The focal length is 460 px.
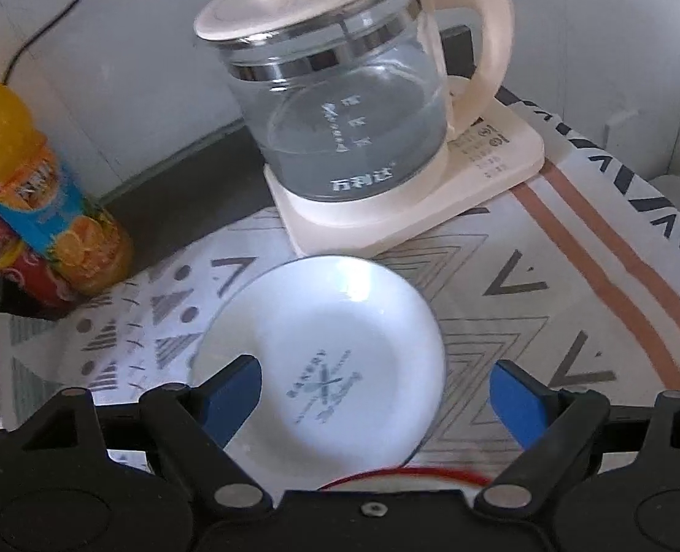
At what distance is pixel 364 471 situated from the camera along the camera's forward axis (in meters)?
0.264

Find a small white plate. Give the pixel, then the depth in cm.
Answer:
(324, 365), 32.2 cm

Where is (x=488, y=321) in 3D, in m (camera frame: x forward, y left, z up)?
(0.304, -0.102, -0.032)

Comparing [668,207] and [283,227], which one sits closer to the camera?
[668,207]

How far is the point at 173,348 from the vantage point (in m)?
0.373

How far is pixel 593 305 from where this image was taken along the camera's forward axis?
0.283 m

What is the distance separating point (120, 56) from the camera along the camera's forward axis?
362 millimetres

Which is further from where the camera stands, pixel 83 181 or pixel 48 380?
pixel 83 181

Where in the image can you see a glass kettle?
(348, 95)

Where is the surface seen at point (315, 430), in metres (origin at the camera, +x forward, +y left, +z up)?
(0.297, 0.017, -0.104)

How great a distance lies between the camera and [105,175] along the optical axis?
0.447 metres

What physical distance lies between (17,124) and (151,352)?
23.4 centimetres

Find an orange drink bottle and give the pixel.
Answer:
(24, 192)

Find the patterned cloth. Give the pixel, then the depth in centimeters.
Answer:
[521, 316], 29.8 centimeters

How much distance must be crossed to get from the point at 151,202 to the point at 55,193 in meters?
0.123

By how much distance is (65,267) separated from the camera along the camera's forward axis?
396 mm

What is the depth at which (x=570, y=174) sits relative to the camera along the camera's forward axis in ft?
1.153

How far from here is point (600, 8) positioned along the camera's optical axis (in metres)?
0.496

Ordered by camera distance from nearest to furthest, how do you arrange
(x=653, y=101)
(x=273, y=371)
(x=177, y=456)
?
(x=177, y=456) < (x=273, y=371) < (x=653, y=101)

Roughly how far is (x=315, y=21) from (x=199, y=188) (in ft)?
0.918

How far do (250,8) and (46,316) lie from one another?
0.394 meters
